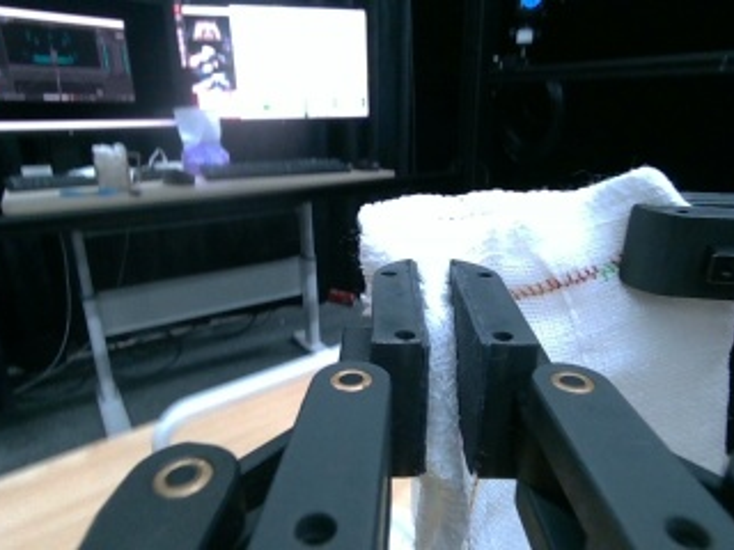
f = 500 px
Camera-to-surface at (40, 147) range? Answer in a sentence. The surface at (40, 147) is at a depth of 1.67 m.
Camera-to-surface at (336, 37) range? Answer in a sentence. The surface at (336, 37) is at a depth of 1.70 m.
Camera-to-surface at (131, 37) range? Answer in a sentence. The surface at (131, 37) is at a depth of 1.46 m.
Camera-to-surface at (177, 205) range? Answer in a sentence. The surface at (177, 205) is at a depth of 1.11 m.
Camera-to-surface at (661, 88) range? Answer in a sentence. The surface at (661, 88) is at a depth of 1.15 m.
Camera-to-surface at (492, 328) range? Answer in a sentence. The surface at (492, 328) is at a depth of 0.08 m.
